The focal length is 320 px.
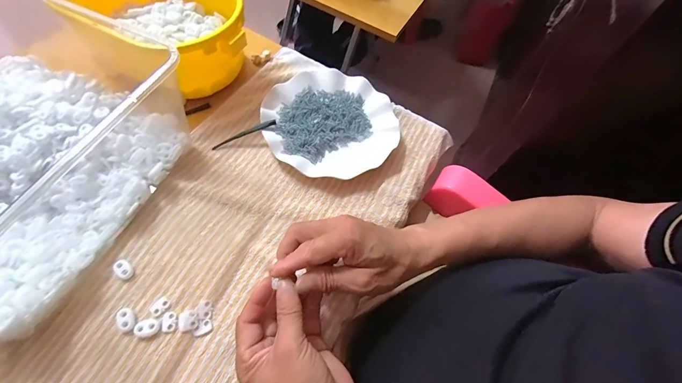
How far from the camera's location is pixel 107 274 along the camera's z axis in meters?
0.337

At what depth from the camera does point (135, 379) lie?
29.5 centimetres

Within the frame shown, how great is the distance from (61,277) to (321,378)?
25.9 cm

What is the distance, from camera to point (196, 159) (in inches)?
16.01

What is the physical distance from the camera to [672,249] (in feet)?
0.805

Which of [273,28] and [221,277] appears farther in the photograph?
[273,28]

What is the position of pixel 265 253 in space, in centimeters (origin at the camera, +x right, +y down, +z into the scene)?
(-8.5, 7.0, 35.6)

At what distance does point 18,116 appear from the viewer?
34.6cm

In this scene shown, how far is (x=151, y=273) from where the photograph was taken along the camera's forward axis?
33.7 centimetres

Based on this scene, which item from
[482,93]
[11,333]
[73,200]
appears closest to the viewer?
[11,333]

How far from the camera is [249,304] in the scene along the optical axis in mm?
281

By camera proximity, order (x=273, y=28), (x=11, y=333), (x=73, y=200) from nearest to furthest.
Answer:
(x=11, y=333), (x=73, y=200), (x=273, y=28)

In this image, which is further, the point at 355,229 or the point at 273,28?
the point at 273,28

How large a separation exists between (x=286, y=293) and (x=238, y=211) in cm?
13.8

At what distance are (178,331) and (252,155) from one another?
0.219m

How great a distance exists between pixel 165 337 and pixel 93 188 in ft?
0.592

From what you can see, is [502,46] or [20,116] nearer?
[20,116]

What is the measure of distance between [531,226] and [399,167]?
170 millimetres

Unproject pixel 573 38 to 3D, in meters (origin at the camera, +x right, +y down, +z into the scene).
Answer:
(0.909, -0.597, 1.233)

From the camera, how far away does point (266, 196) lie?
0.392 metres

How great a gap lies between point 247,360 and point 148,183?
22.8 centimetres

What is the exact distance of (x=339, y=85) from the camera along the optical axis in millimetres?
478

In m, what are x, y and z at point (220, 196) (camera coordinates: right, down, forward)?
(-0.146, 0.006, 0.382)
